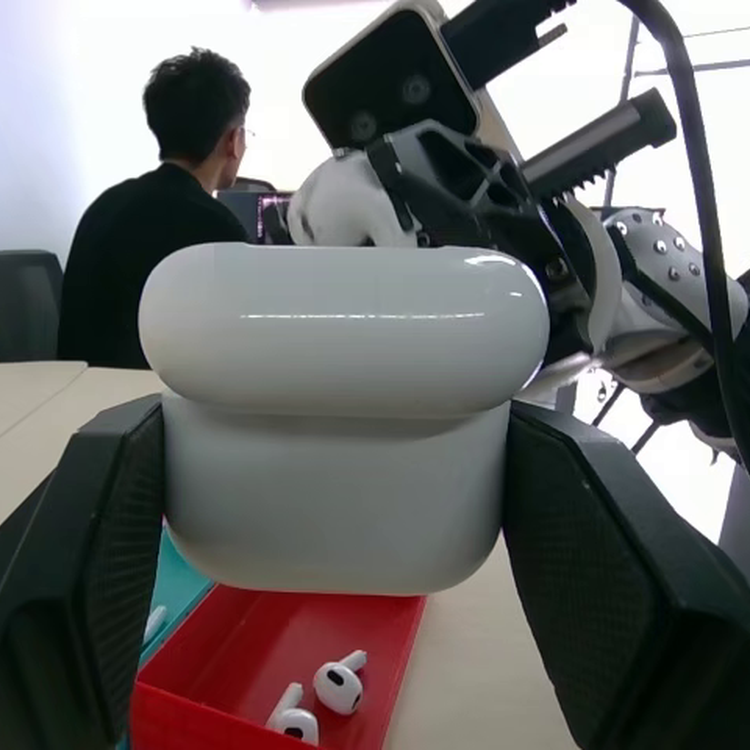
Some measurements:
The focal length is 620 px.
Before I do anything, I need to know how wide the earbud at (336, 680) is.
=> 2 cm
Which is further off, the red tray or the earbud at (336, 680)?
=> the earbud
